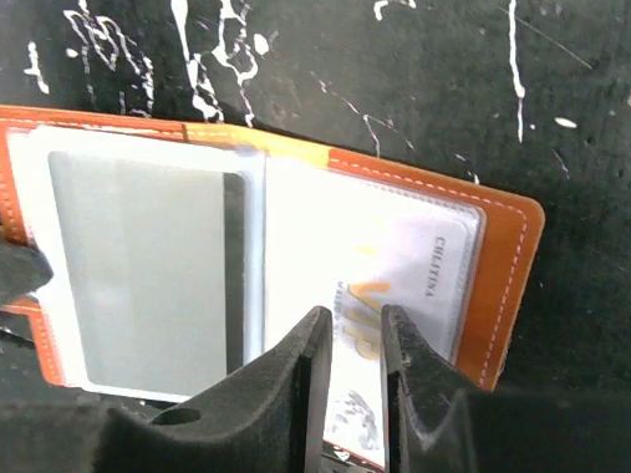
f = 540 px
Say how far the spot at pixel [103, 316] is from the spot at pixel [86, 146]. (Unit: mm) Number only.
59
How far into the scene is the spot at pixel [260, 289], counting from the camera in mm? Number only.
168
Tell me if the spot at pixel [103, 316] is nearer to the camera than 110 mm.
No.
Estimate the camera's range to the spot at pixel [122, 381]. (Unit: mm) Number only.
197
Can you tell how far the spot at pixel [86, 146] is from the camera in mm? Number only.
155
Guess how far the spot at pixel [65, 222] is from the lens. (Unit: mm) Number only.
169
